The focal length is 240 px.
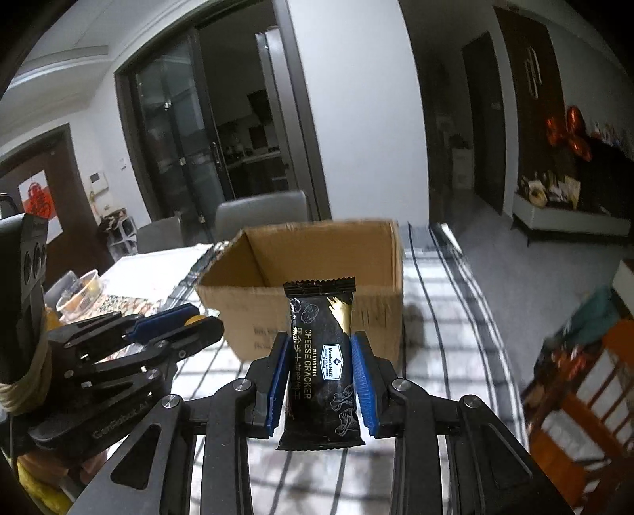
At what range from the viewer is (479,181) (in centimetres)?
255.3

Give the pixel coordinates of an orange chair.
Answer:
(573, 404)

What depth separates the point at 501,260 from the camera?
1517 millimetres

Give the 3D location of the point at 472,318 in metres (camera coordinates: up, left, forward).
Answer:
(-0.071, -0.238, 0.326)

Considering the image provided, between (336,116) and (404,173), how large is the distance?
487mm

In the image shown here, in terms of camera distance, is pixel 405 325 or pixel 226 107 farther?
pixel 226 107

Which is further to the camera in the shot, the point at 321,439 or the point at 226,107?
the point at 226,107

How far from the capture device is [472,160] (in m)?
2.578

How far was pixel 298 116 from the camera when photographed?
1206mm

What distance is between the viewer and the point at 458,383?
248 mm

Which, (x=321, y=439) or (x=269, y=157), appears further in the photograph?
(x=269, y=157)

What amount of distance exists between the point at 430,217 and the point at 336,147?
69.0cm

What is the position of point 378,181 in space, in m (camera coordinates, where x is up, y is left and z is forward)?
(0.516, -0.327, 1.281)

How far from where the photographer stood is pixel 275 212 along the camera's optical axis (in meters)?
0.746

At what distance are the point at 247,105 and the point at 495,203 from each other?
3.605 m

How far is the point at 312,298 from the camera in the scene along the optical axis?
13.3cm

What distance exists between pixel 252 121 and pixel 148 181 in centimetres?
222.8

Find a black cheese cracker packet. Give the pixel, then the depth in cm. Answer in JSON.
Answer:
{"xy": [321, 365], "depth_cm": 11.3}

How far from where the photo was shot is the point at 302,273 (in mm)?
395
